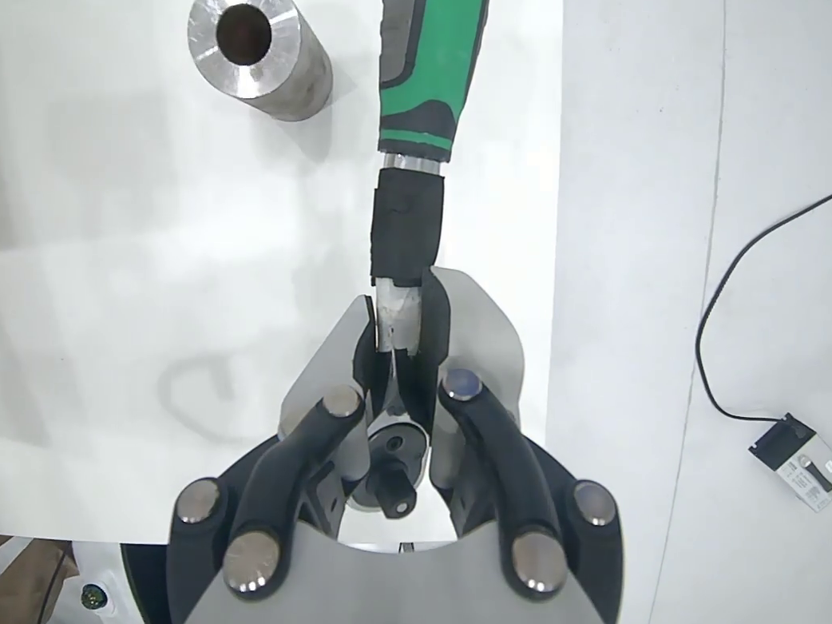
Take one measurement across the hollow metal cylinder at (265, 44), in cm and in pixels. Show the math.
Real span ≈ 3.8 cm
Opposite edges: (210, 82), (304, 19)
Apparent span = √((304 − 210)² + (82 − 19)²) = 113 px
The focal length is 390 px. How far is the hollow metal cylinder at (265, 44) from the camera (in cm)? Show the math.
Depth = focal length × real span ÷ apparent span = 390 × 3.8 ÷ 113 = 13.1 cm
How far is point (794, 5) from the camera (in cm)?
66.0
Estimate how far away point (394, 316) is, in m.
0.109
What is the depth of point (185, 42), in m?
0.165
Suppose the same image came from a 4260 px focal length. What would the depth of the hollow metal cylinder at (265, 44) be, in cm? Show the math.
Depth = focal length × real span ÷ apparent span = 4260 × 3.8 ÷ 113 = 143.3 cm
